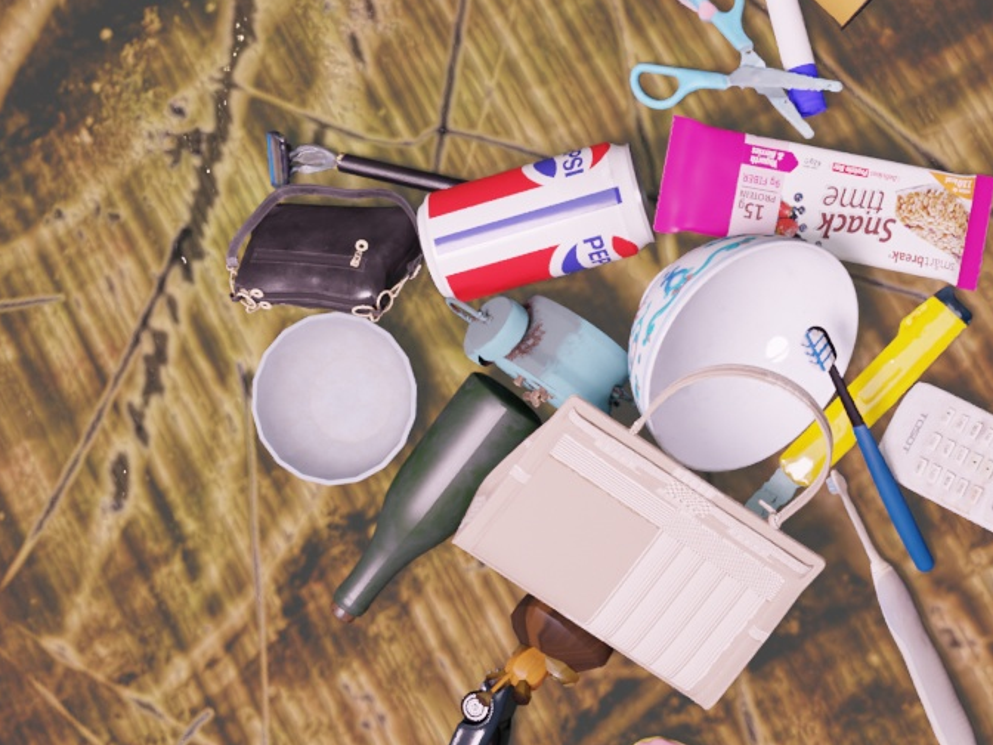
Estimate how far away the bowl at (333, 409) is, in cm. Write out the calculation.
Opposite edges: (333, 312), (333, 485)
True size parallel to the image plane ≈ 10.9 cm
Apparent size = 485 − 312 = 173 px
Focal length ≈ 1360 px
Distance from the camera = focal length × true size ÷ apparent size = 1360 × 10.9 ÷ 173 = 85.7 cm
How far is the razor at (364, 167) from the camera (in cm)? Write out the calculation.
Opposite edges: (269, 174), (461, 179)
True size parallel to the image plane ≈ 12.3 cm
Apparent size = √((461 − 269)² + (179 − 174)²) = 192 px
Distance from the camera = focal length × true size ÷ apparent size = 1360 × 12.3 ÷ 192 = 87.1 cm
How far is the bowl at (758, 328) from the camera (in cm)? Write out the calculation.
Opposite edges: (743, 236), (743, 468)
True size parallel to the image plane ≈ 13.4 cm
Apparent size = 468 − 236 = 232 px
Distance from the camera = focal length × true size ÷ apparent size = 1360 × 13.4 ÷ 232 = 78.6 cm
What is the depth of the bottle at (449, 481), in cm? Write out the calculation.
Opposite edges: (510, 391), (335, 615)
True size parallel to the image plane ≈ 17.5 cm
Apparent size = √((510 − 335)² + (615 − 391)²) = 284 px
Distance from the camera = focal length × true size ÷ apparent size = 1360 × 17.5 ÷ 284 = 83.8 cm
